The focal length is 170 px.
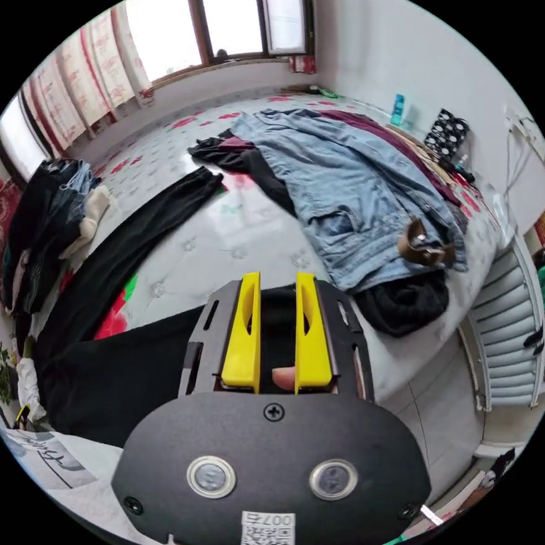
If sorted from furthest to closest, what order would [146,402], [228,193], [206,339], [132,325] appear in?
[228,193]
[132,325]
[146,402]
[206,339]

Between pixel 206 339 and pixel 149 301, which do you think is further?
pixel 149 301

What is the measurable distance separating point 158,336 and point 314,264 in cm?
32.0

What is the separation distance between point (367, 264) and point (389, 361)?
0.572 feet

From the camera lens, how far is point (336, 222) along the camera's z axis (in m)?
0.32

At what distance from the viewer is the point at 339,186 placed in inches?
14.54

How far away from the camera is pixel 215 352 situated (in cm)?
6.6

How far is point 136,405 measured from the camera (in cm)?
20.2

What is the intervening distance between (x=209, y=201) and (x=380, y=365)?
0.51m

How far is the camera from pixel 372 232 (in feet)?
1.01

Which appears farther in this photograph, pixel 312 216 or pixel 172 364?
pixel 312 216

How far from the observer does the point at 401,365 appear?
0.23m

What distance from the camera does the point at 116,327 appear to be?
0.27 meters

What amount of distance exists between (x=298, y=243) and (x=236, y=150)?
0.41m

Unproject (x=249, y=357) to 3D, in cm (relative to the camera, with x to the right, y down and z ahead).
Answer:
(-0.9, 3.5, 6.5)

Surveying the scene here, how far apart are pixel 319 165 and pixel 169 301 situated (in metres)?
0.49

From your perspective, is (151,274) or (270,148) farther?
(270,148)

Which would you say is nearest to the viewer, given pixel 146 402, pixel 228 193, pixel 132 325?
pixel 146 402

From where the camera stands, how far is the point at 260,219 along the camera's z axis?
1.230ft

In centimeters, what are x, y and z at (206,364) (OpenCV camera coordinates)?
(-2.7, 3.7, 6.2)

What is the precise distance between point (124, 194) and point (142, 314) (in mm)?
569

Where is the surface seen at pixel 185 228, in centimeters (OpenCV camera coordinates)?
(-20.8, -10.7, 37.7)

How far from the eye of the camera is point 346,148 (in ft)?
1.31
